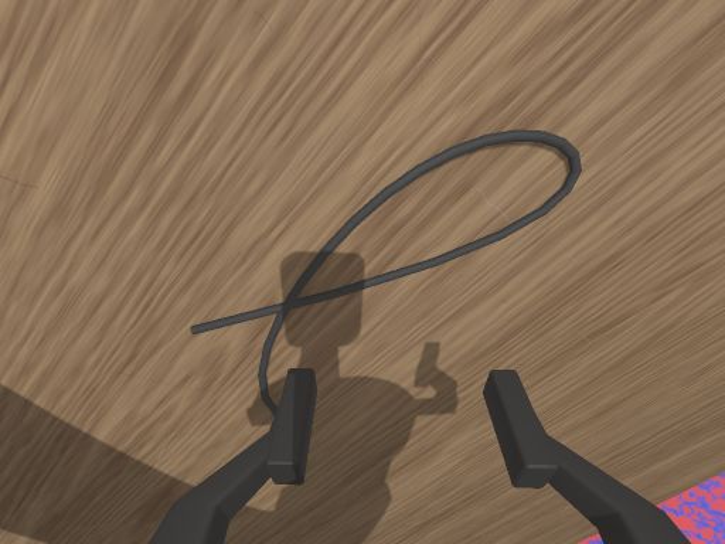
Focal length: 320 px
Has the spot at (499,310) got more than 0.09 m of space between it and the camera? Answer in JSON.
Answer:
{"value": true}
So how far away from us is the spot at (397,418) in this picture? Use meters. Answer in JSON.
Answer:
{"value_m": 0.197}
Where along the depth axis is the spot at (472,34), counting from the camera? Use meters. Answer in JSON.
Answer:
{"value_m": 0.098}
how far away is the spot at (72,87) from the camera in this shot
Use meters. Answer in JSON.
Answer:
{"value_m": 0.090}
